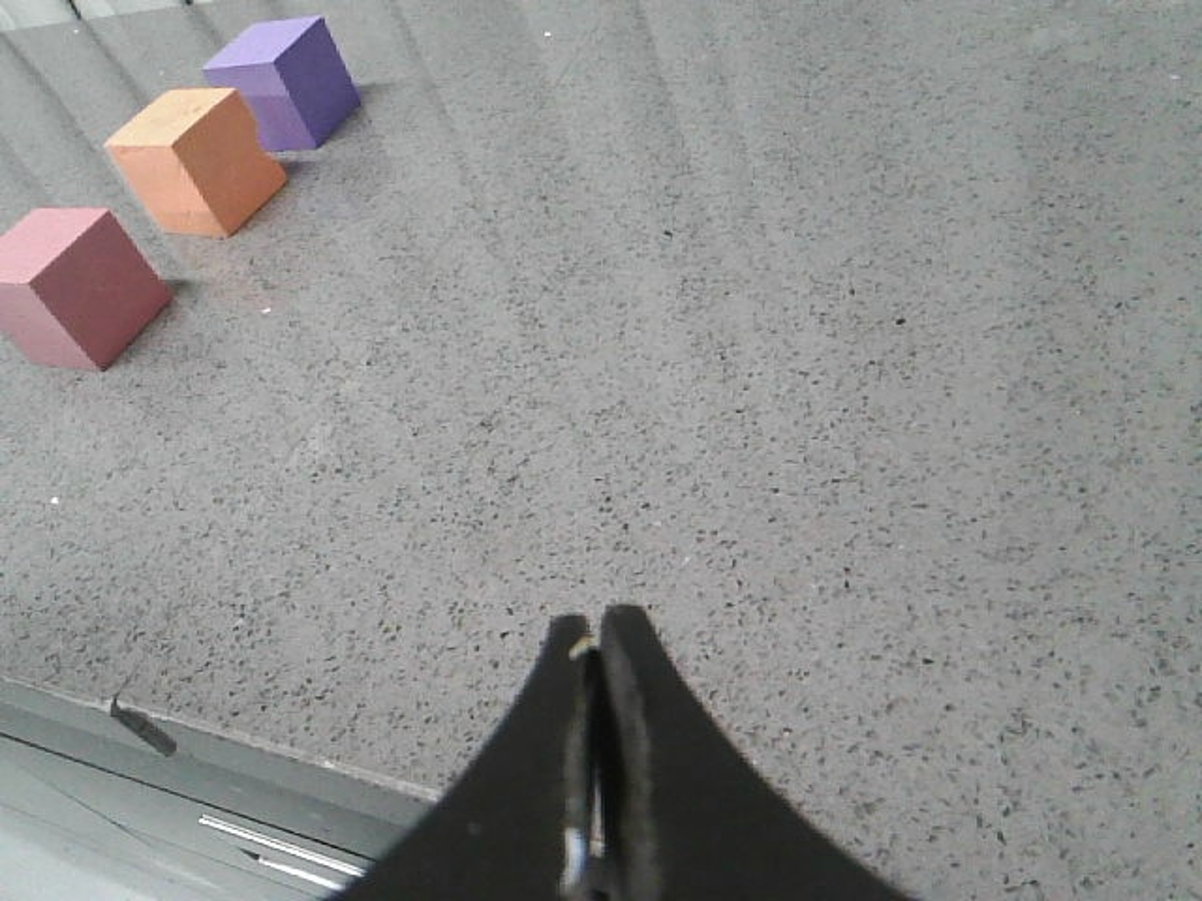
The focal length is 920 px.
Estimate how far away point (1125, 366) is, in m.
0.315
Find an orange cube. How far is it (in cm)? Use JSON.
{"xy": [190, 154], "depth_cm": 52.0}
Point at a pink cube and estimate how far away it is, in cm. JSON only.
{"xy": [81, 291], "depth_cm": 46.6}
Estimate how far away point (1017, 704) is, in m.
0.248
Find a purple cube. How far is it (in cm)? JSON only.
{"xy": [282, 64], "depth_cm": 56.9}
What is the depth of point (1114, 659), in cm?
25.0
